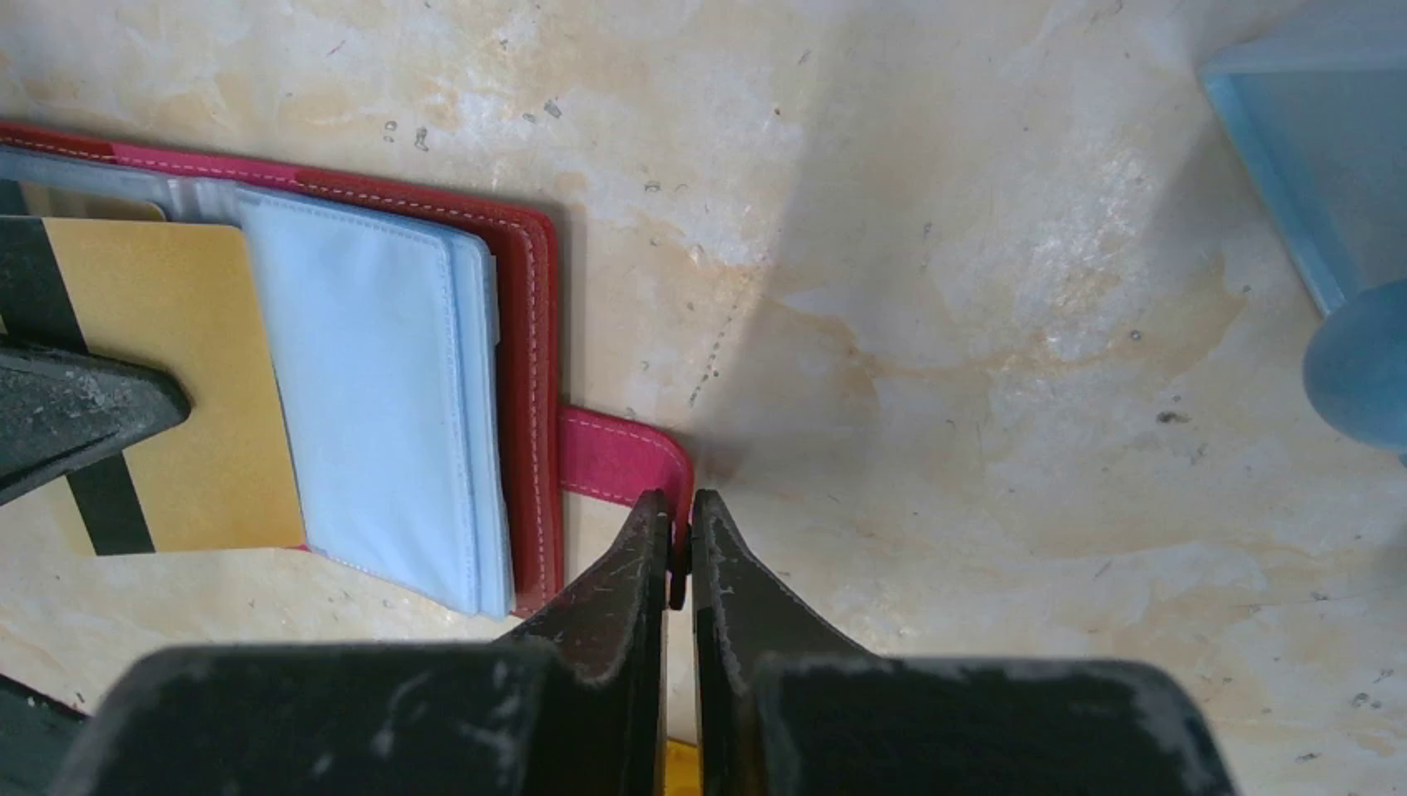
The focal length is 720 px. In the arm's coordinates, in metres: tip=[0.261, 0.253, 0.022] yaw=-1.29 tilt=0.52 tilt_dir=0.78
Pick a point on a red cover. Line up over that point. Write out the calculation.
Red cover: at (623, 460)
Going straight down, the gripper lands at: (694, 484)
Gap right in the image ≈ -0.015 m
Gap up in the image ≈ 0.005 m
Image right, in the arm's axes = (cos(yaw), sin(yaw)) = (cos(-1.29), sin(-1.29)) = (0.277, -0.961)
Image up, in the arm's axes = (-sin(yaw), cos(yaw)) = (0.961, 0.277)
Move = gap right × image right + gap up × image up = -0.015 × (0.277, -0.961) + 0.005 × (0.961, 0.277) = (0.001, 0.016) m
New position = tip + move = (0.261, 0.253) + (0.001, 0.016) = (0.262, 0.269) m
Distance to move = √(0.001² + 0.016²) = 0.016 m
Already lined up (within 0.02 m)? 0.016 < 0.02, so yes
